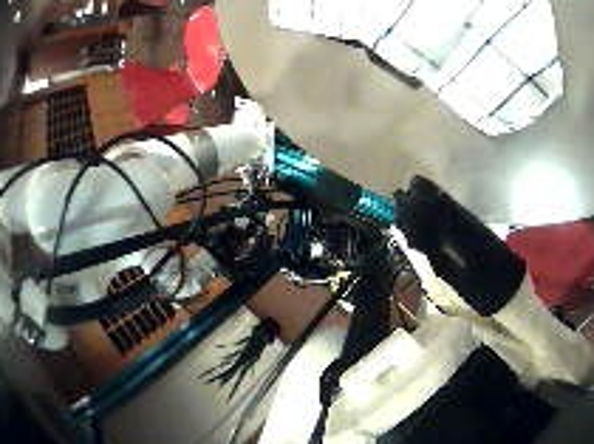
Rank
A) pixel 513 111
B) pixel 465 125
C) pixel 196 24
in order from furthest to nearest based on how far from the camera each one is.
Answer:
pixel 196 24
pixel 465 125
pixel 513 111

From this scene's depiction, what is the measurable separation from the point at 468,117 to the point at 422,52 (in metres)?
0.086

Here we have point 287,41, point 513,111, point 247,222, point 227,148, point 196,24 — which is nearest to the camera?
point 513,111

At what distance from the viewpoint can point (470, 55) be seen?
0.121m

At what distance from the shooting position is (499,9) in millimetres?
71

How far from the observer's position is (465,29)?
108 mm

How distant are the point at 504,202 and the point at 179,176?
1.537ft

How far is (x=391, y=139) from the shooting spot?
22.6 centimetres

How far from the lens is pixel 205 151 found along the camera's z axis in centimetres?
35.8

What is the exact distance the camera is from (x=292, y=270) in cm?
70.1

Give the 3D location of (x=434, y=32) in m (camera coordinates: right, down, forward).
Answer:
(0.116, -0.166, 0.117)

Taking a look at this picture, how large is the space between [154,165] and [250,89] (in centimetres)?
19.6

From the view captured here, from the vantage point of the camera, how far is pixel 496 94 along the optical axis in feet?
0.411

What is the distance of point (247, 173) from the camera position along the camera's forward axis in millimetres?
485

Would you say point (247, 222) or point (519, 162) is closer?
point (519, 162)

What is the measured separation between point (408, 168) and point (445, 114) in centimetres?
7.8

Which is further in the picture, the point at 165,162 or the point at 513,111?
the point at 165,162

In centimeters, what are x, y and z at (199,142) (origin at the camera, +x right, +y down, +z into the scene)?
(-17.5, -12.9, 35.3)

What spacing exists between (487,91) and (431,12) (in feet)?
0.322

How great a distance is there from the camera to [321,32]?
19.5cm

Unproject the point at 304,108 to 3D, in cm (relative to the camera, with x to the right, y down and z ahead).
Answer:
(0.5, -15.7, 27.7)

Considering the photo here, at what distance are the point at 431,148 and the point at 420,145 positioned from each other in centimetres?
1.4
